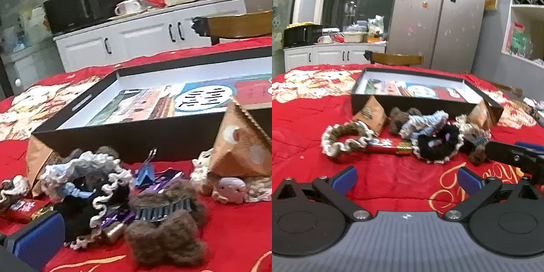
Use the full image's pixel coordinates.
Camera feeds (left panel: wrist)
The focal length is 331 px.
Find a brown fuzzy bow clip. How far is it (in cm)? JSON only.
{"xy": [166, 243], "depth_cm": 17.7}
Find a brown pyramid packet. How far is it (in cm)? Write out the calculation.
Position in the image: (241, 142)
Opposite edges: (231, 100), (246, 178)
Size in the image = √((246 − 231)² + (178 − 100)²) = 79 px
Real size ≈ 5.5 cm
Distance = focal length × real size ÷ size in the image = 331 × 5.5 ÷ 79 = 23.0 cm
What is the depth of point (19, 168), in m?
0.371
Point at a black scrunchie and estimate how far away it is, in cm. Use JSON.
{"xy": [91, 208], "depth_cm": 22.2}
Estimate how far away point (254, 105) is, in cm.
34.9
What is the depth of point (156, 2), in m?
2.050
